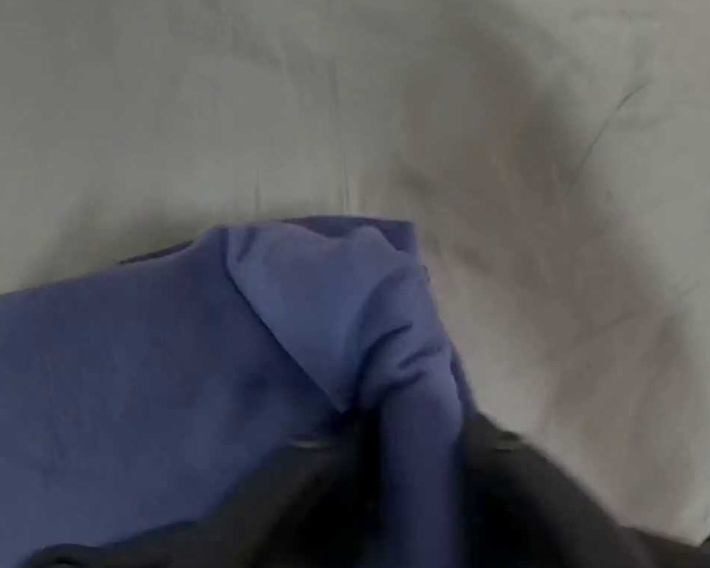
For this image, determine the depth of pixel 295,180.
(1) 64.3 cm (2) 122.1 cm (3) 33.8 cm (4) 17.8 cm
(4) 17.8 cm
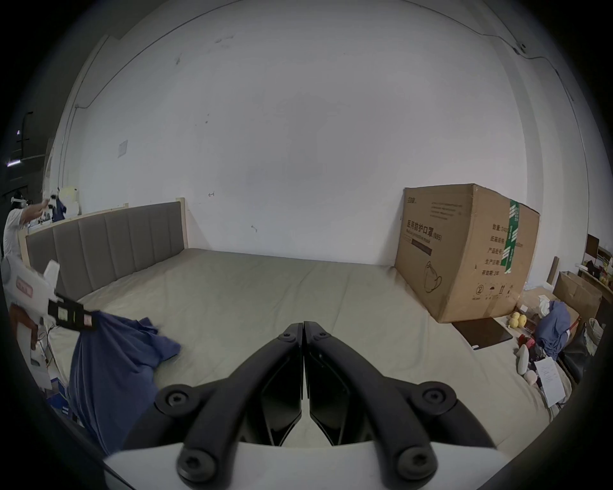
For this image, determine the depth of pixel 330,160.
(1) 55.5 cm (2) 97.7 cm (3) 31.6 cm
(2) 97.7 cm
